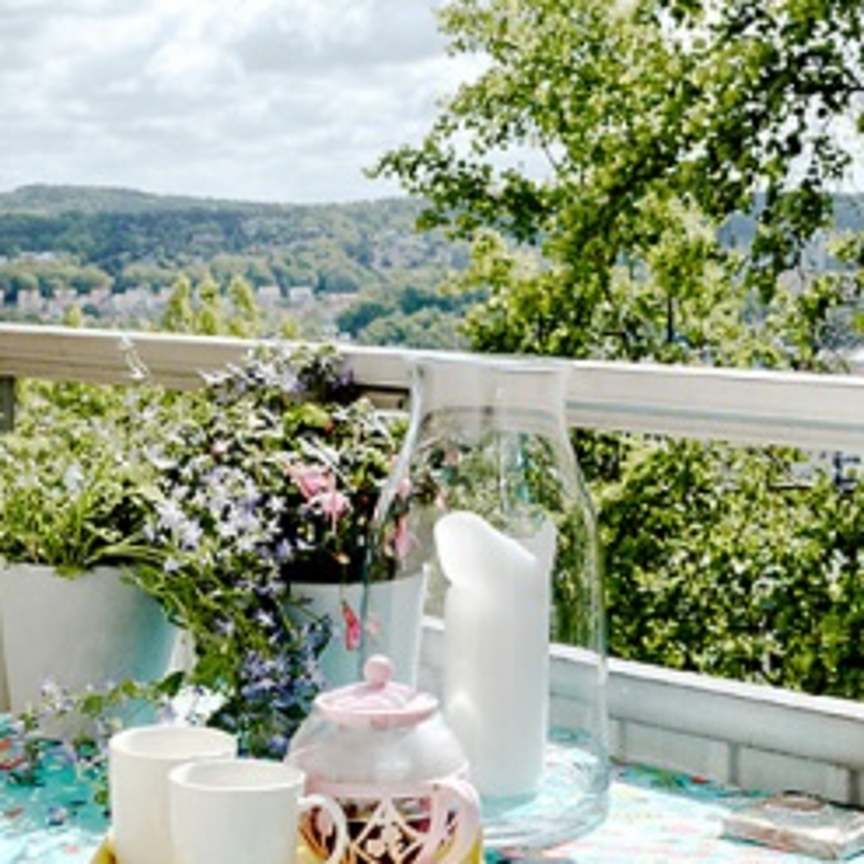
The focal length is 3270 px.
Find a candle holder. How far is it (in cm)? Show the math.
Location: (505, 589)
Edges: (466, 358), (547, 844)
Span in the image = √((547 − 466)² + (844 − 358)²) = 493 px
True span ≈ 36.4 cm
Depth = focal length × true span / span in the image = 3270 × 36.4 / 493 = 241.4 cm
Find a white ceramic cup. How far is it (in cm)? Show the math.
Location: (246, 830)
Edges: (173, 830), (344, 830)
Span in the image = 344 − 173 = 171 px
True span ≈ 11.3 cm
Depth = focal length × true span / span in the image = 3270 × 11.3 / 171 = 216.1 cm
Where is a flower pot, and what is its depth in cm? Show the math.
Location: (78, 631)
Edges: (1, 627), (176, 634)
Span in the image = √((176 − 1)² + (634 − 627)²) = 175 px
True span ≈ 13.6 cm
Depth = focal length × true span / span in the image = 3270 × 13.6 / 175 = 254.1 cm
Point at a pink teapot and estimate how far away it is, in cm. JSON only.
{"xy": [390, 781], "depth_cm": 221.0}
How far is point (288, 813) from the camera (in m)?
2.173
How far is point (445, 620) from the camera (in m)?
2.406
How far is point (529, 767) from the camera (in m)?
2.402
